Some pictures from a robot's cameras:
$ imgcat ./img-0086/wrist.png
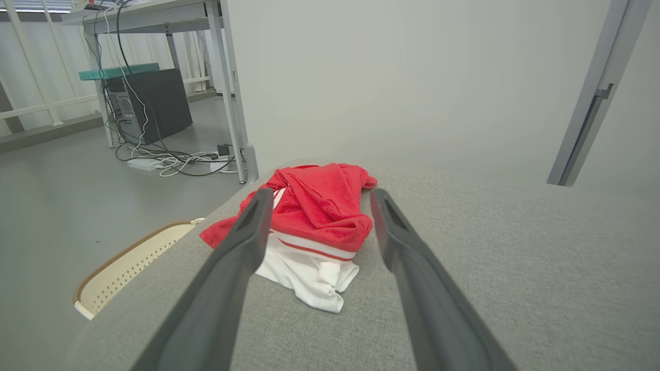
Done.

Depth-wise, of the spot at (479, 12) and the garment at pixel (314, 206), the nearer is the garment at pixel (314, 206).
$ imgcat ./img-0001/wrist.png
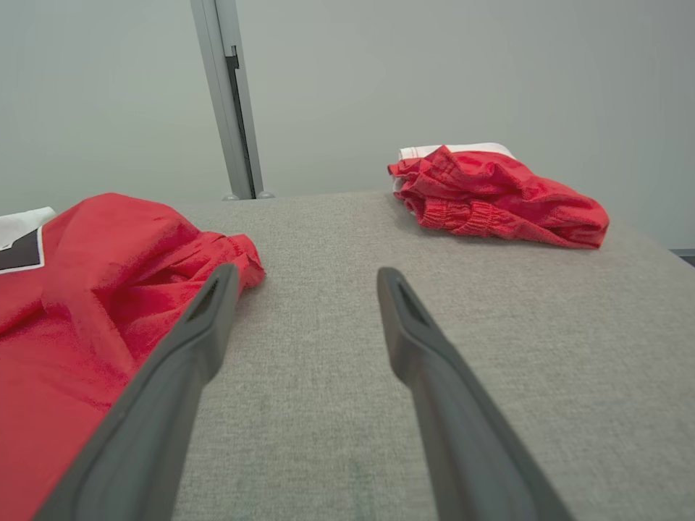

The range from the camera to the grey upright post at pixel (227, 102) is 58.1 cm.
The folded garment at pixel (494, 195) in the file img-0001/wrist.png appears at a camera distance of 29.1 cm.
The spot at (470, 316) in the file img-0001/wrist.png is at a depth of 23.0 cm.
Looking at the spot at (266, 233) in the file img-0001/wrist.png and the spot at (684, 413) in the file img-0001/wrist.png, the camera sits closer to the spot at (684, 413) in the file img-0001/wrist.png.
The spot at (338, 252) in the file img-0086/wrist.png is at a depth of 23.3 cm.
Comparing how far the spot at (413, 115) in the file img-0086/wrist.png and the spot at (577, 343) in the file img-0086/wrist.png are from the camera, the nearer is the spot at (577, 343) in the file img-0086/wrist.png.
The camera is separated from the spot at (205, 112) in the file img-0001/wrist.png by 58.1 cm.
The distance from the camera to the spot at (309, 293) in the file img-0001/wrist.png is 24.3 cm.
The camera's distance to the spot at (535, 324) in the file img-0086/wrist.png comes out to 19.6 cm.
